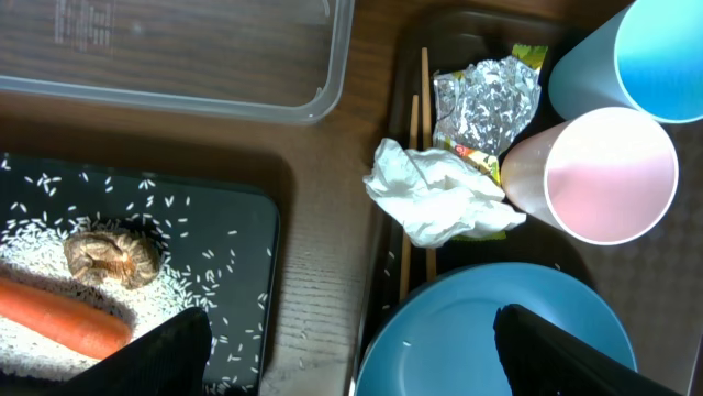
gripper aperture needed for the white napkin located at (435,194)?
Answer: approximately 64 millimetres
What's the real length of the white napkin located at (435,194), longest dimension?
Answer: approximately 97 millimetres
What's the camera's distance to the light blue cup located at (633,67)?
Answer: approximately 250 millimetres
Guess how far the white napkin located at (435,194) is from the lens.
Answer: approximately 245 millimetres
